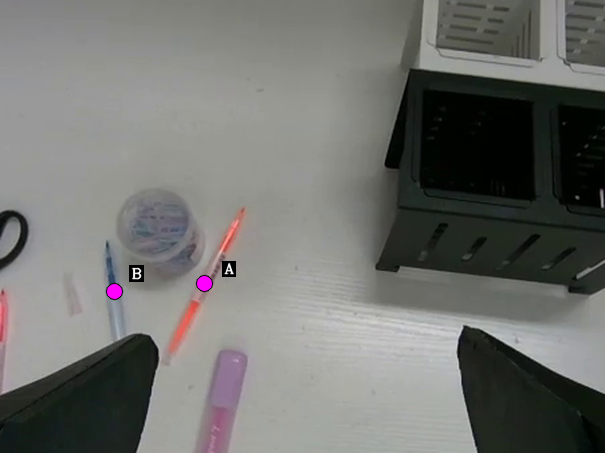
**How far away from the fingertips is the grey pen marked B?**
334 mm

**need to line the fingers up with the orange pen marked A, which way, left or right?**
Left

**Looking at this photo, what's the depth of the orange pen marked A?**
442 mm

